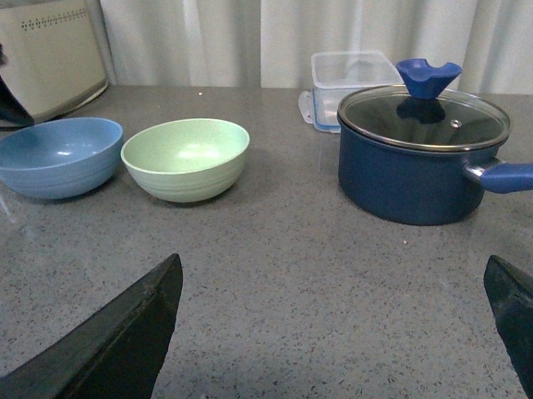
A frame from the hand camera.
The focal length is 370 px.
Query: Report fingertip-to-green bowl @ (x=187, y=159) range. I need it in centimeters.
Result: 37.3 cm
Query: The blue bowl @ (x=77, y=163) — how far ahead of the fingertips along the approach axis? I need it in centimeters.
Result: 24.6 cm
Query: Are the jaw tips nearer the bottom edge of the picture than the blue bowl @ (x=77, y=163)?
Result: yes
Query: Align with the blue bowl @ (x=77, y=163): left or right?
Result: left
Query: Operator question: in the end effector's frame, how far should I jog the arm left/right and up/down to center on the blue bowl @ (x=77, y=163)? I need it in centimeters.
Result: left by 22.6 cm / down by 9.7 cm
